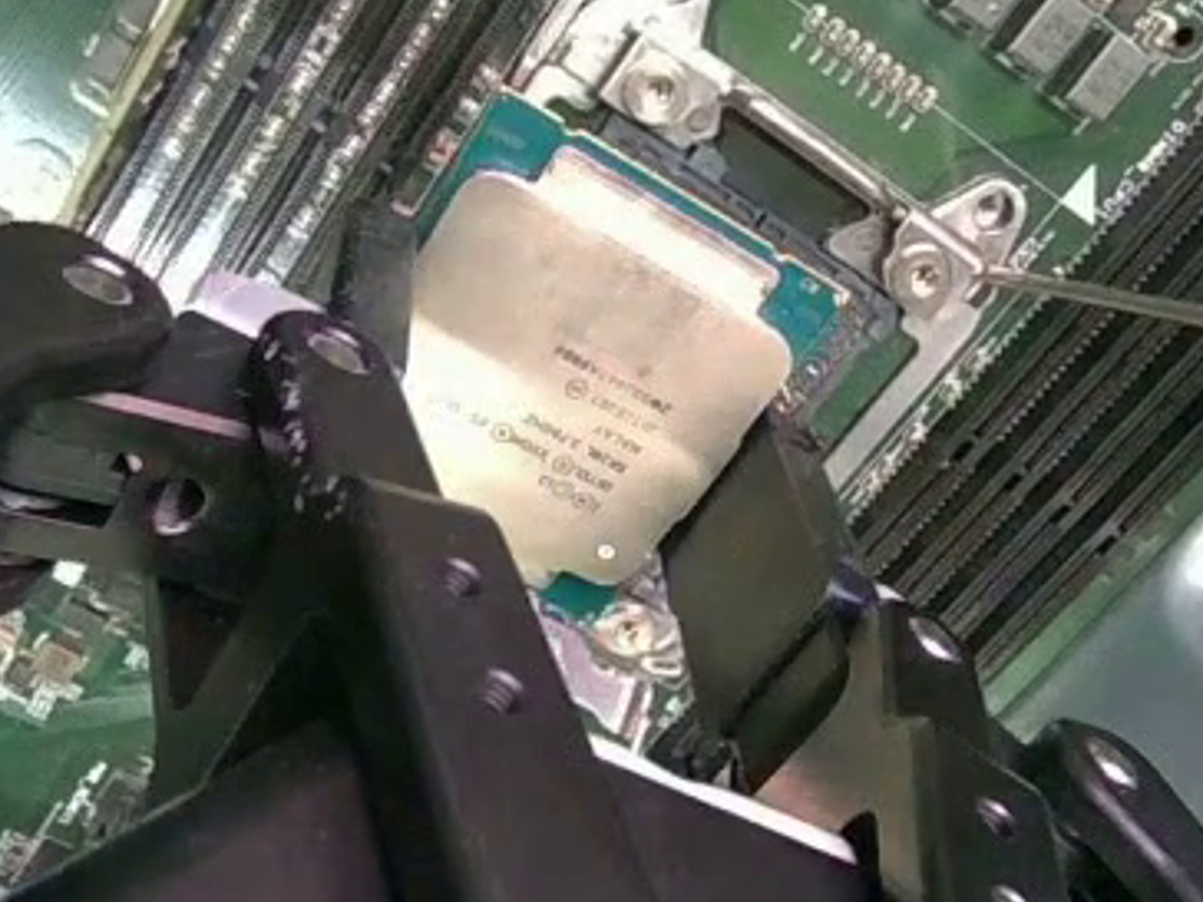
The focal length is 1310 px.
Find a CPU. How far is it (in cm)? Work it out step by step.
Location: (619, 404)
Edge pixels: (418, 265), (728, 461)
Apparent size = √((728 − 418)² + (461 − 265)²) = 367 px
Real size ≈ 4.2 cm
Depth = focal length × real size ÷ apparent size = 1310 × 4.2 ÷ 367 = 15.0 cm
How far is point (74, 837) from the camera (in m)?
0.234
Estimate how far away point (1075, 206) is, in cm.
18.8
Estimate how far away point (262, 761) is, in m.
0.075
